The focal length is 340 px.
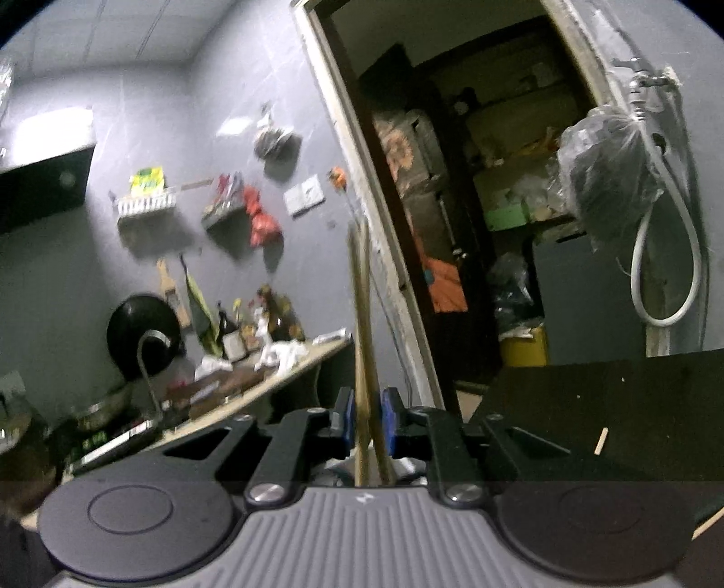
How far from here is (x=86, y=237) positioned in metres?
0.928

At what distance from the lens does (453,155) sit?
1.653 meters

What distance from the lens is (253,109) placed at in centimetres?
107.3

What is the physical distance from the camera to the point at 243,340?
1341 mm

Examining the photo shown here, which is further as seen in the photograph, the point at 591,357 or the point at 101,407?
the point at 591,357

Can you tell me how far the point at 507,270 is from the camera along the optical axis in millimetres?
1736

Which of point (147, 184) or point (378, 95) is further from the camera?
point (378, 95)

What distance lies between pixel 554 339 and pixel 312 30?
1.425m

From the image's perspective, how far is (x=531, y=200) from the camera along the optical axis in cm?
171.9

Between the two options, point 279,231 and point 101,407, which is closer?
point 101,407

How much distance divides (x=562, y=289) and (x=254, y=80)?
1393mm

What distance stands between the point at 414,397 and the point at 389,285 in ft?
1.288

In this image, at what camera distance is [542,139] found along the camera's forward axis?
4.966ft

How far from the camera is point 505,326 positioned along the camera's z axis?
1.673 metres

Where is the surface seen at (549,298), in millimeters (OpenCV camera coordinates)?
(652, -66, 1081)

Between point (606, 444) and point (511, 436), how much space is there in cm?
37.4

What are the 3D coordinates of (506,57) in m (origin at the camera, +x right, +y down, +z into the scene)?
(0.814, -1.525, 1.409)
